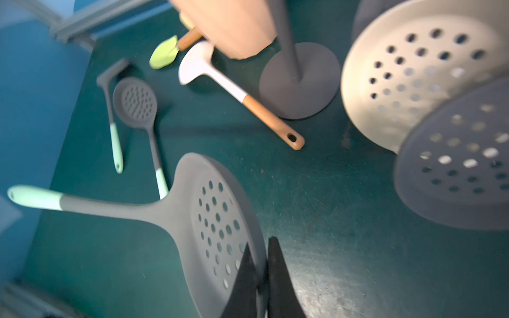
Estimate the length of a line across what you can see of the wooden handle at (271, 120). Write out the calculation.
Real size: about 12.3 cm
Opposite edges: (244, 97), (302, 146)
Apparent size = sqrt((302 - 244)^2 + (146 - 97)^2) = 76 px
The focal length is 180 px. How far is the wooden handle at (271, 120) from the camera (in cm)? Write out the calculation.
Distance = focal length * real size / apparent size = 180 * 12.3 / 76 = 29.1 cm
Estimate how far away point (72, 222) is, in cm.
45.1
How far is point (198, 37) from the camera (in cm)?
41.6
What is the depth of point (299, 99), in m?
0.302
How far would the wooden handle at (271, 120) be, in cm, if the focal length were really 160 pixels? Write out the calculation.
Distance = focal length * real size / apparent size = 160 * 12.3 / 76 = 25.9 cm
